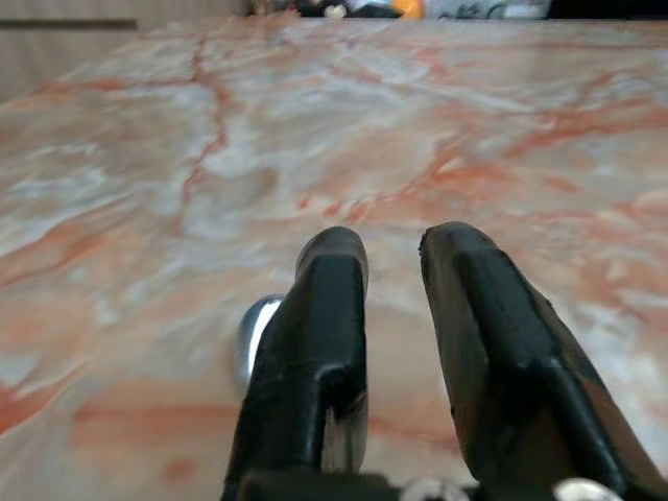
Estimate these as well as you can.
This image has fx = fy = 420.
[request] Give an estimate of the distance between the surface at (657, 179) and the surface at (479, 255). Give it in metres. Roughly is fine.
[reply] About 0.33 metres
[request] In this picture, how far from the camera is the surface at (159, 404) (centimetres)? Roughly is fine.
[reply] About 19 centimetres
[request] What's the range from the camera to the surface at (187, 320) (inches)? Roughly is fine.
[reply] About 9 inches
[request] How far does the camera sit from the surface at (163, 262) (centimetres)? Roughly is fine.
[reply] About 26 centimetres
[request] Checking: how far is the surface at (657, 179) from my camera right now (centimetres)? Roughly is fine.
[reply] About 31 centimetres
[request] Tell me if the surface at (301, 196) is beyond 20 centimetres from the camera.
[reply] Yes
